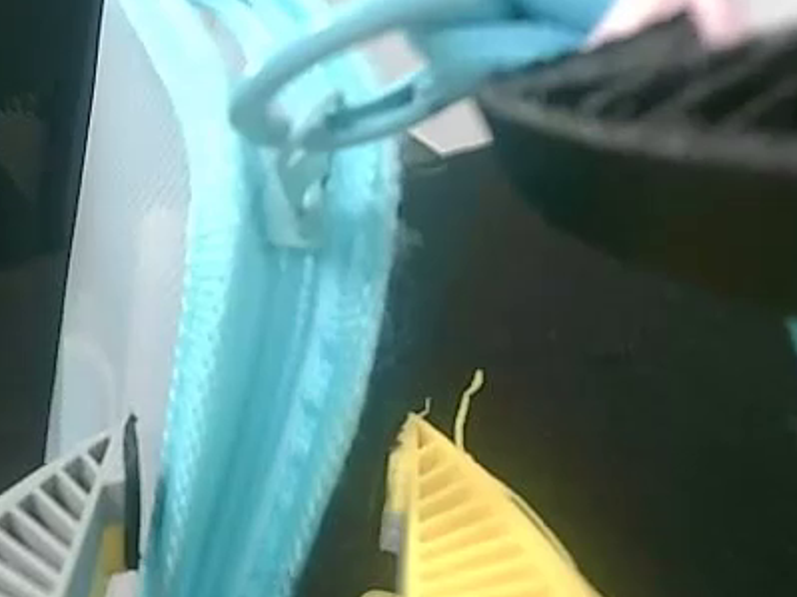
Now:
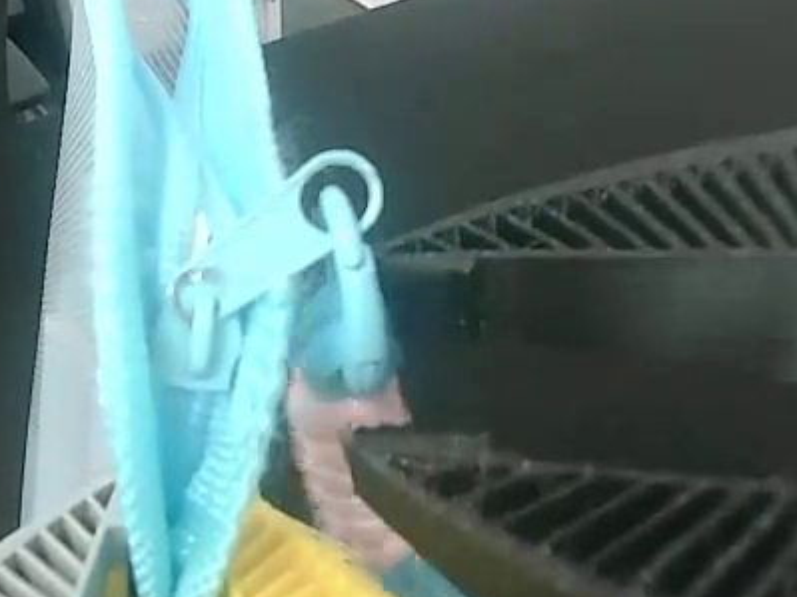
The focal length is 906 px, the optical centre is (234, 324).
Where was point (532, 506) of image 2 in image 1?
on the gripper
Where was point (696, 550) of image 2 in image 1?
on the gripper
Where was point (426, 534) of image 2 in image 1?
on the gripper
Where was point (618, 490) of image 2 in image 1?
on the gripper
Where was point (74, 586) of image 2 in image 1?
on the gripper
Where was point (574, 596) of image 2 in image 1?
on the gripper
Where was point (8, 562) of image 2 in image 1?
on the gripper
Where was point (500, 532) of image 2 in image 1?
on the gripper
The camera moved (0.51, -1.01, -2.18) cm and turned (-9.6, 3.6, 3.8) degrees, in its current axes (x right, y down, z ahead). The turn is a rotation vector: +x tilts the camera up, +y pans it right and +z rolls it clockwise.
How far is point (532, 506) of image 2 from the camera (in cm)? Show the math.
Match in image 1: it moves with the camera, so can't triangulate
Estimated depth ≈ 10.0 cm
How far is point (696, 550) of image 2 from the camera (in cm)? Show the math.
Match in image 1: it moves with the camera, so can't triangulate
Estimated depth ≈ 9.1 cm
